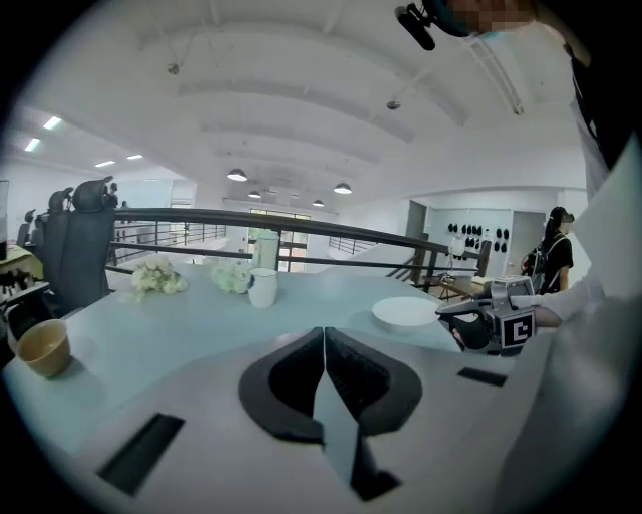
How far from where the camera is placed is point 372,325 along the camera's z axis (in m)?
0.356

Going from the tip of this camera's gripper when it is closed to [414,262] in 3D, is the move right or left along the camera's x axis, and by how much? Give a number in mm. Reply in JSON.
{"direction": "right", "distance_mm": 1963}

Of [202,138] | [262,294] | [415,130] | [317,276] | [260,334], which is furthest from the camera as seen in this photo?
[202,138]

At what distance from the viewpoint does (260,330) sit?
0.927 feet

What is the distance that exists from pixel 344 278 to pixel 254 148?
5088 mm

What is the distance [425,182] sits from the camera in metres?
2.838

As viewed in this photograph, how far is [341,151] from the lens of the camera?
3.916 m

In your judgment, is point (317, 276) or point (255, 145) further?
point (255, 145)

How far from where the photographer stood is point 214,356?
184 mm

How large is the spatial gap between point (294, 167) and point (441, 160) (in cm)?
438.9

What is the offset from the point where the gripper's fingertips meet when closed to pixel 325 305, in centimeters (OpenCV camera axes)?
(0.2, 9.7, 32.6)

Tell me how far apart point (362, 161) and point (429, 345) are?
16.881 feet

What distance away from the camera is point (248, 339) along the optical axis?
0.249 m

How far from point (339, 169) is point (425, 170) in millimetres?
2945

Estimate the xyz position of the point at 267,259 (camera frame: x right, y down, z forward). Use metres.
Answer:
(-0.210, 0.017, 0.560)

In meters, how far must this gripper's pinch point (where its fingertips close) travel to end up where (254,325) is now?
0.259

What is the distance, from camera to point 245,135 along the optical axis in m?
3.266

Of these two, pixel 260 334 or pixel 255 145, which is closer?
pixel 260 334

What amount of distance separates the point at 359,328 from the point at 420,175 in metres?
3.989

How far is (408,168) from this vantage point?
3.242 meters

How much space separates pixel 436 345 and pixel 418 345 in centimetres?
5.7

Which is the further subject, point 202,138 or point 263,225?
point 202,138

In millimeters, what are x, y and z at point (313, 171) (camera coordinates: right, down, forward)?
(-316, -3059, 5083)

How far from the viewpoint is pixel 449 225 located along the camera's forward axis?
371.6cm

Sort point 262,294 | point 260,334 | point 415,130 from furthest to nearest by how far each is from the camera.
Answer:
1. point 415,130
2. point 262,294
3. point 260,334

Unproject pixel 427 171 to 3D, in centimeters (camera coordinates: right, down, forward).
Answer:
(237.8, -189.6, 274.4)

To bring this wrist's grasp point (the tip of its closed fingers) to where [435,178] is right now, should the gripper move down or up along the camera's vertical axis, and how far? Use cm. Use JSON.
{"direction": "up", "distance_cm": 169.9}
